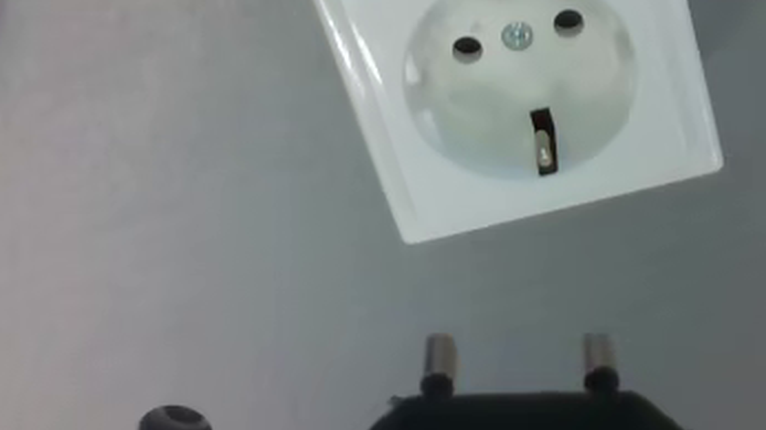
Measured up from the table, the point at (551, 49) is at 32 millimeters.
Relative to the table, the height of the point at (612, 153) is 49 millimeters.
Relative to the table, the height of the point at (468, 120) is 38 millimeters.
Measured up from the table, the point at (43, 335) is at 0 millimeters.
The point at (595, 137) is 46 millimeters above the table.
